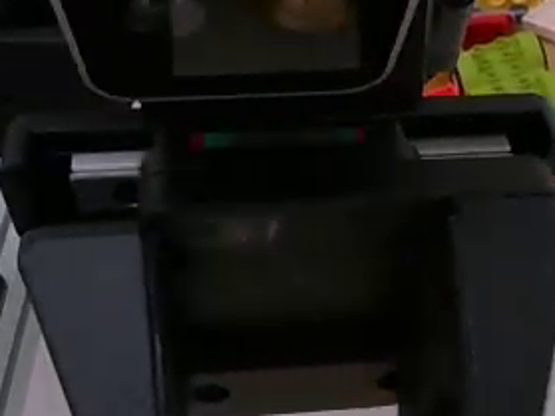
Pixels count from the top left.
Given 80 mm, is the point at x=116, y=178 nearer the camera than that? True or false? False
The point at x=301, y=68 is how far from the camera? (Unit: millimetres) 117
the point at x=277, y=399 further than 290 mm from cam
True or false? False
